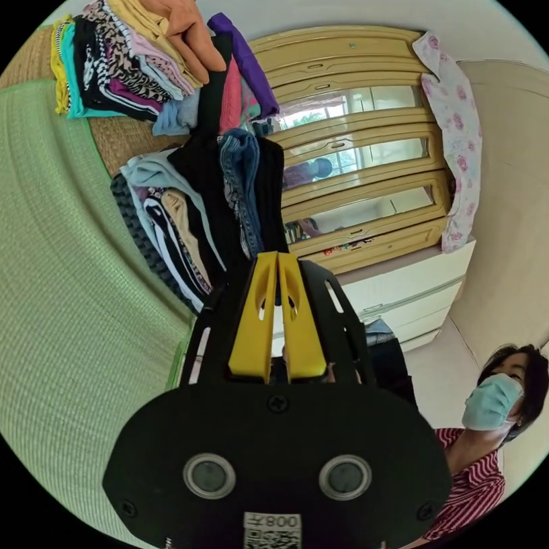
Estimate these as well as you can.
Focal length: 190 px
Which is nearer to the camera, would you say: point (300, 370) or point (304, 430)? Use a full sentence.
Looking at point (300, 370) and point (304, 430), the camera sits closer to point (304, 430).
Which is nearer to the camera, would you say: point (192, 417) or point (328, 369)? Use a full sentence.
Looking at point (192, 417) and point (328, 369), the camera sits closer to point (192, 417).
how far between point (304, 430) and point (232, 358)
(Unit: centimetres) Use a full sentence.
Point (232, 358) lies at a distance from point (304, 430) of about 3.7 cm.
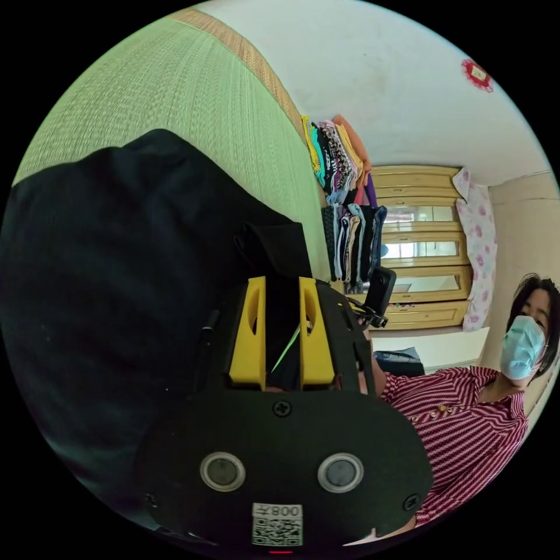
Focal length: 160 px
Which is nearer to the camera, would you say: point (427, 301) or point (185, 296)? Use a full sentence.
Looking at point (427, 301) and point (185, 296), the camera sits closer to point (185, 296).
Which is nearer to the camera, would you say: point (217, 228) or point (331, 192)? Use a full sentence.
Looking at point (217, 228) and point (331, 192), the camera sits closer to point (217, 228).
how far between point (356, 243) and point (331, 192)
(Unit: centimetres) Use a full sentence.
Point (331, 192) lies at a distance from point (356, 243) of about 42.3 cm.
